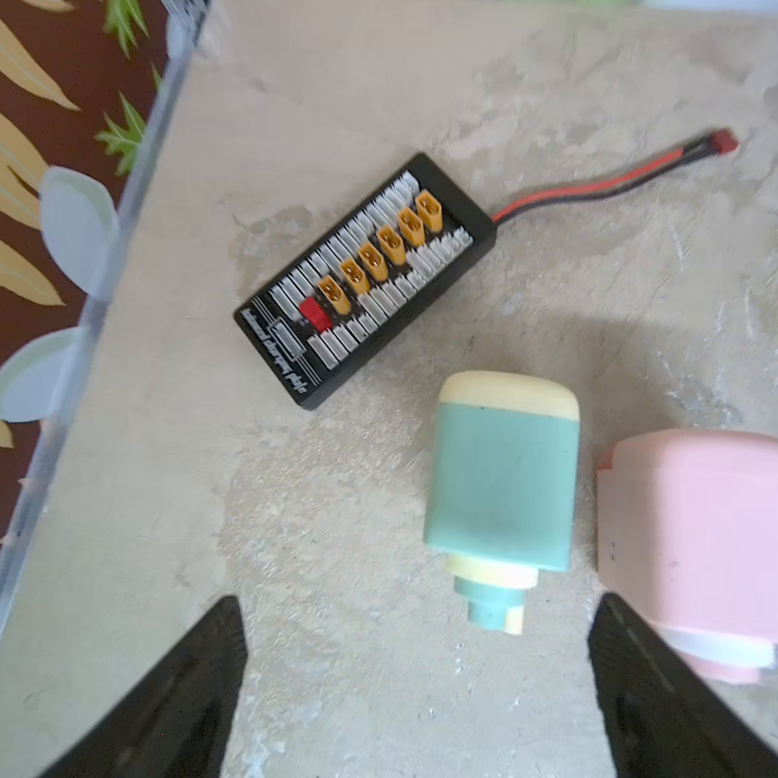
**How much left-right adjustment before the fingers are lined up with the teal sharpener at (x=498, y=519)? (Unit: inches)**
Right by 1.0 inches.

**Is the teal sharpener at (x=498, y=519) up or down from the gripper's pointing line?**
Down.

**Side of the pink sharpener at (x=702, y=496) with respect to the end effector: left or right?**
Right.

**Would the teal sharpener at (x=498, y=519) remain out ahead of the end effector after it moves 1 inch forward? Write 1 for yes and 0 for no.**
1

